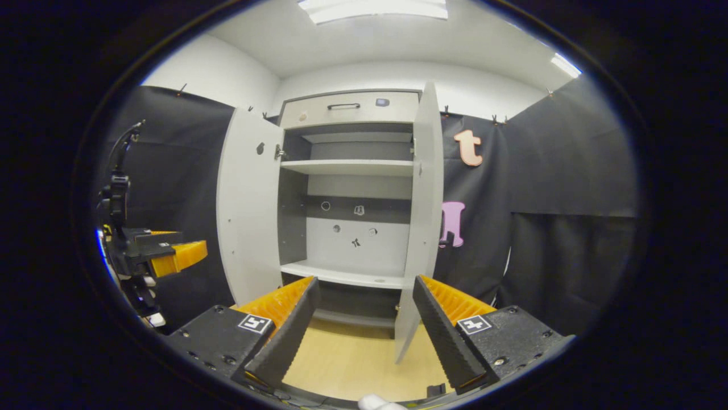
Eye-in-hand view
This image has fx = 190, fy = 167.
> Please tell me the depth of pixel x=483, y=121 as seen from the camera. Answer in a sentence.
The depth is 99.2 cm.
> Between pixel x=368, y=318 and pixel x=502, y=302, what's the distance? Answer in a sentence.
I get 100.2 cm.
> Is pixel x=333, y=341 in excess of 100 cm from the lens? (Y/N)
N
> depth from camera for pixel x=502, y=302
Tell me briefly.
Approximately 84.8 cm.
> Is it pixel x=368, y=318 or pixel x=470, y=128 that's farther from the camera? Tell me briefly.
Pixel x=470, y=128, I'd say.
> farther from camera: pixel x=253, y=91 or pixel x=318, y=221? Answer in a sentence.
I'd go with pixel x=253, y=91.
> Using depth, how far is pixel x=470, y=128 from pixel x=318, y=221? Tell me briefly.
Around 121.3 cm, point to point.
